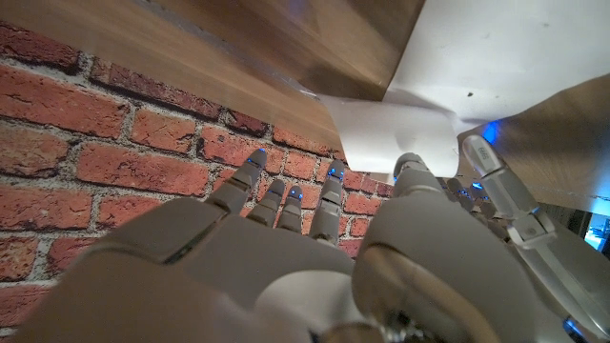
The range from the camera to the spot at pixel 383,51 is 11 cm.
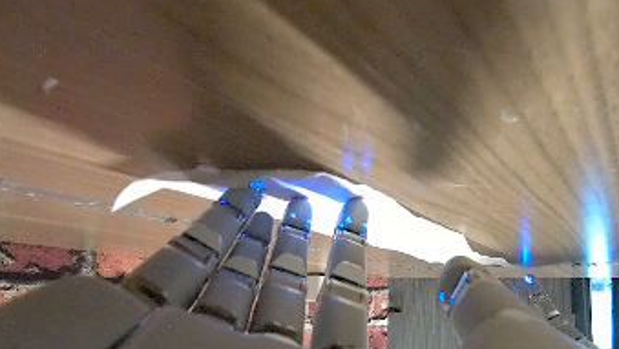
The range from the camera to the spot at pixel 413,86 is 12 cm.
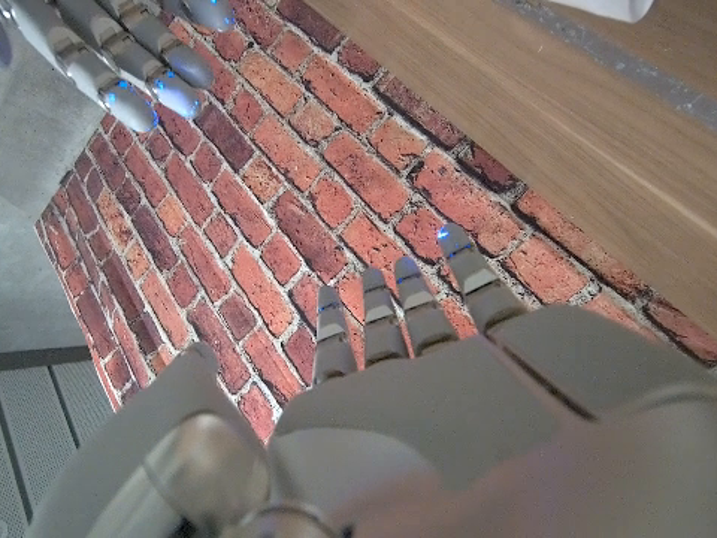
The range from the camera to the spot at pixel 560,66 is 29 cm.
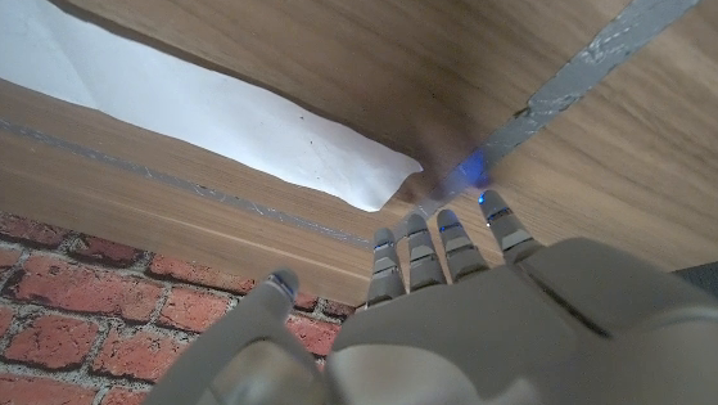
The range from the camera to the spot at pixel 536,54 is 12 cm.
